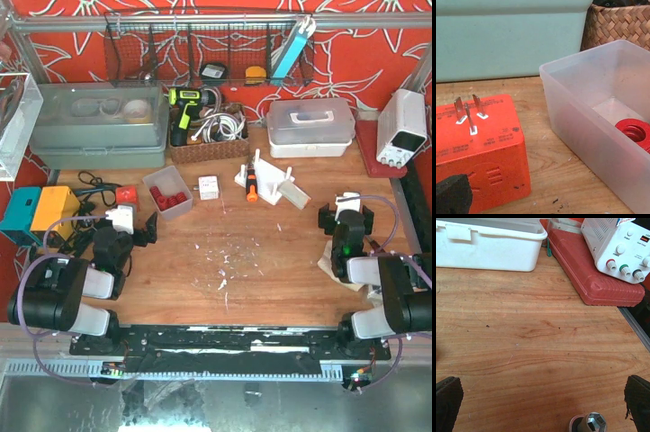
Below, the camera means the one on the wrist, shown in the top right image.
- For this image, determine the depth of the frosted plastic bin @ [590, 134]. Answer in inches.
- 6.8 inches
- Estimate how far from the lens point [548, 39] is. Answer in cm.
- 27.7 centimetres
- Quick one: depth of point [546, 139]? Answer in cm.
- 23.6 centimetres
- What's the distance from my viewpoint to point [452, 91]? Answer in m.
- 0.305 metres
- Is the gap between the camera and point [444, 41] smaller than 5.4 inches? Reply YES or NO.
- NO
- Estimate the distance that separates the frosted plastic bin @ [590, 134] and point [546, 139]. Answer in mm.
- 72 millimetres
